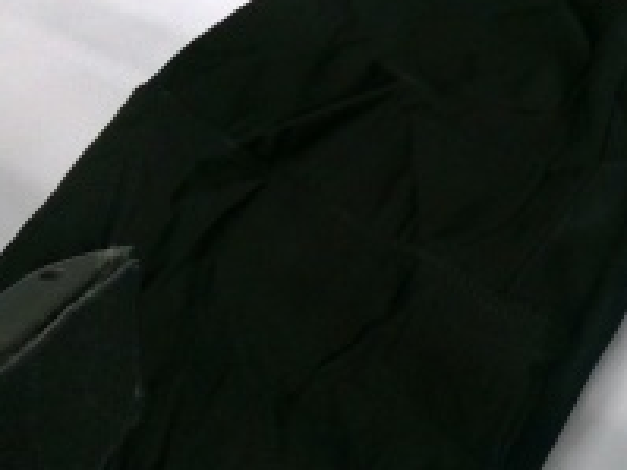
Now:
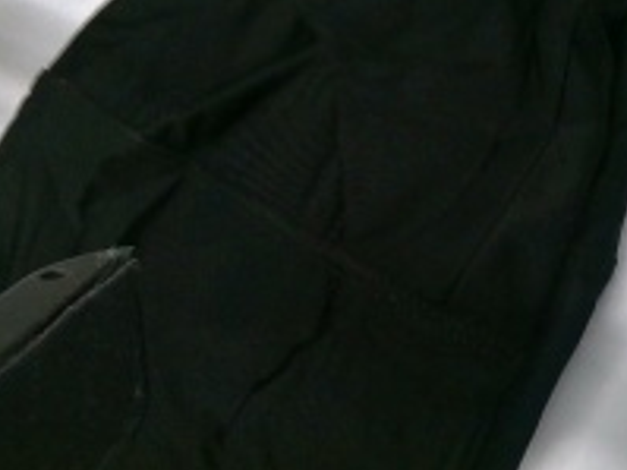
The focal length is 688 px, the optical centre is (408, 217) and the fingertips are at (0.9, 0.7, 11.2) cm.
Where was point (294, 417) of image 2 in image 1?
[362, 385]
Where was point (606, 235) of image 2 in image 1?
out of view
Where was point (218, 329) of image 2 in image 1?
[295, 308]
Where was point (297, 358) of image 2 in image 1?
[369, 333]
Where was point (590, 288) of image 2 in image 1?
[624, 293]
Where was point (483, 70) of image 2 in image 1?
[536, 116]
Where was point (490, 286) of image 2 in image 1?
[541, 283]
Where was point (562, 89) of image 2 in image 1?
[606, 132]
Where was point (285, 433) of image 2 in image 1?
[353, 398]
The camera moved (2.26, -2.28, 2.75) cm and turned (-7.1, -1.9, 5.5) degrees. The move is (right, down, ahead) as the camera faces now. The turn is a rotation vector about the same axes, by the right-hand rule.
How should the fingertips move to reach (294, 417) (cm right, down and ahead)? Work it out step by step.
In image 1: (362, 385)
Lens distortion: small
With the camera's turn undone = (362, 385) rotated by (7.1, 1.9, -5.5) degrees = (398, 299)
Parallax in y = 299 - 417 = -118 px
Pixels from centre = 299 - 217 = 82 px
Depth = (focal length * move down - pixels from centre * move ahead) / parallax = (688 * (-2.28) - 82 * 2.75) / (-118) = (-1568.64 - 225.5) / (-118) = -1794.14 / (-118) = 15.2 cm
Right of the camera = (x - centre x) * depth / focal length = (294 - 408) * 15.2 / 688 = -2.5 cm
Down from the camera = (y - centre y) * depth / focal length = (417 - 217) * 15.2 / 688 = 4.4 cm
Offset = (right, down, depth) - fingertips = (-2.5, 4.4, 15.2) - (0.9, 0.7, 11.2) = (-3.4, 3.7, 4.0) cm
Between the fingers? no
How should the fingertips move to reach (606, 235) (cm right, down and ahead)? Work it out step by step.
In image 1: out of view, so can't triangulate
Estimated depth ≈ 14.9 cm
Right of the camera = (x - centre x) * depth / focal length = (606 - 408) * 14.9 / 688 = 4.3 cm
Down from the camera = (y - centre y) * depth / focal length = (235 - 217) * 14.9 / 688 = 0.4 cm
Offset = (right, down, depth) - fingertips = (4.3, 0.4, 14.9) - (0.9, 0.7, 11.2) = (3.4, -0.3, 3.7) cm
Between the fingers? no
